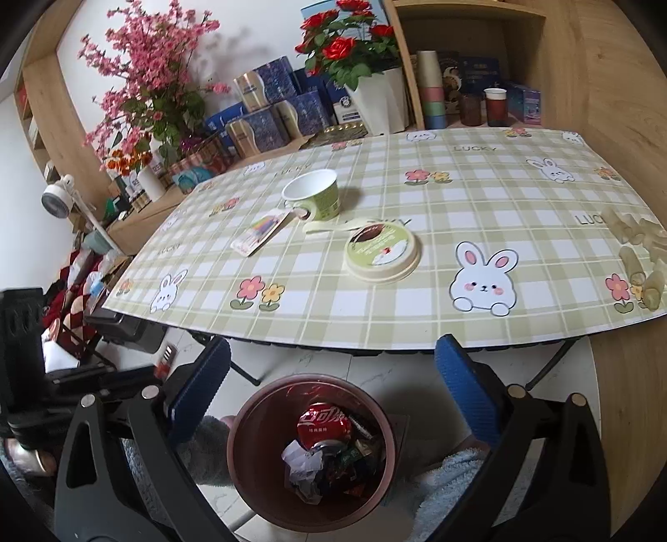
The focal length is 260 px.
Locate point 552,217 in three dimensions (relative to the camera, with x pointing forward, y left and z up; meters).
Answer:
(0.249, -0.295, 0.067)

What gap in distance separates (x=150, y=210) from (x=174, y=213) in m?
0.568

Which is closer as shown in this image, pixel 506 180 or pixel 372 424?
pixel 506 180

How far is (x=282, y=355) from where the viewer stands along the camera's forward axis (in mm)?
815

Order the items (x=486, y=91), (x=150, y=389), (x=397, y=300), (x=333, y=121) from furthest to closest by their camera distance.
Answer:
(x=333, y=121), (x=486, y=91), (x=397, y=300), (x=150, y=389)

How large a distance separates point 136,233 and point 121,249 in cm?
40.9

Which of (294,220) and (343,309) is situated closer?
(343,309)

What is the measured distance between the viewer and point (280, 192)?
1.648 feet

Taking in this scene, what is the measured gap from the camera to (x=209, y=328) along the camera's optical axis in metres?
0.296

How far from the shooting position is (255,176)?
627 millimetres

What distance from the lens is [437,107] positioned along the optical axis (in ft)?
1.812

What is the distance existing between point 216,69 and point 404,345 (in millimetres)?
1279

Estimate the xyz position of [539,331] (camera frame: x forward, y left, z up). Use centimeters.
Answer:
(17.2, -18.6, -5.8)

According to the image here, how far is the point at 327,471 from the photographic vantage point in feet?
1.142

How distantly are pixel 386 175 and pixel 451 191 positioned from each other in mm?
128

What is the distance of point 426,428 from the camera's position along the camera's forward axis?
0.530 m

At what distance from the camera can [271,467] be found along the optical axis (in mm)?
360

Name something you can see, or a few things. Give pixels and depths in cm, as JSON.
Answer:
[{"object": "round lid", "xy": [382, 250], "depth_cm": 27.6}, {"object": "red cola can", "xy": [323, 421], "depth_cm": 41.6}, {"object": "colourful packet", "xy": [261, 231], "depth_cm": 39.9}, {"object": "pale spoon", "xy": [330, 227], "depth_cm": 35.7}, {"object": "checked table", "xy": [479, 200], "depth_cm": 31.3}, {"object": "green paper cup", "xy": [314, 195], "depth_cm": 33.8}]
